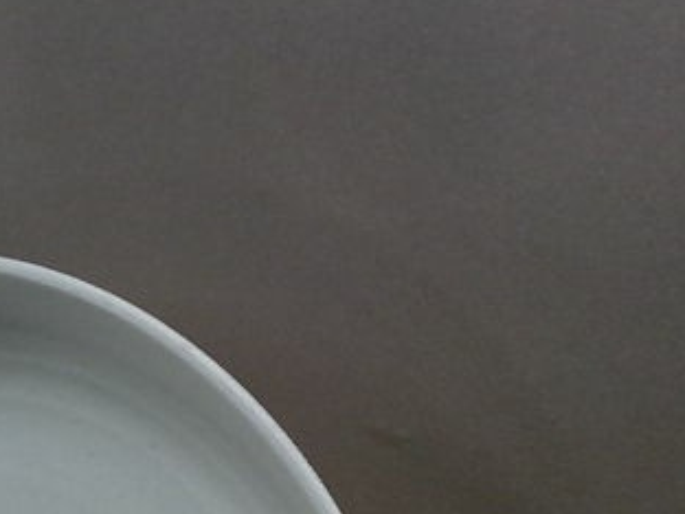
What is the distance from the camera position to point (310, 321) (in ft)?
0.660

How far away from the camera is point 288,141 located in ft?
0.682

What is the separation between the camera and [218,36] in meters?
0.215

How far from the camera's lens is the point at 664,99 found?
19.1cm

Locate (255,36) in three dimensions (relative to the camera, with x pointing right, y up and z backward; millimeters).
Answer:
(-18, 45, -213)

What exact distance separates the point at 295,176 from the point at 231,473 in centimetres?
6.1

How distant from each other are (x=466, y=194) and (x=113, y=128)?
3.04 inches

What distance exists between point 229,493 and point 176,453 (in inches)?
0.54

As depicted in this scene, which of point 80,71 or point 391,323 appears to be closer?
point 391,323

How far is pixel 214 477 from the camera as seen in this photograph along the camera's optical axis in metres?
0.191

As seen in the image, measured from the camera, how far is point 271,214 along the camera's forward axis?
8.13 inches

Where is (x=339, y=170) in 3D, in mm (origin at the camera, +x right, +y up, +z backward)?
(-1, 17, -204)

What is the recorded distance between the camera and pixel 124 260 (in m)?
0.213

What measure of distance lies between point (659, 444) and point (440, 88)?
79 millimetres

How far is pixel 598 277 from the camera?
0.622ft

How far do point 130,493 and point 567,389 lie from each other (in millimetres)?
87

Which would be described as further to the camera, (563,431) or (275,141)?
(275,141)

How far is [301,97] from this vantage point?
0.684ft

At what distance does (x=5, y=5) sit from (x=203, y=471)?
0.115m

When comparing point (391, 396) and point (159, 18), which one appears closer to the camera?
point (391, 396)

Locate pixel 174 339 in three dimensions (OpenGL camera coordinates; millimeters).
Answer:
(-31, -15, -184)
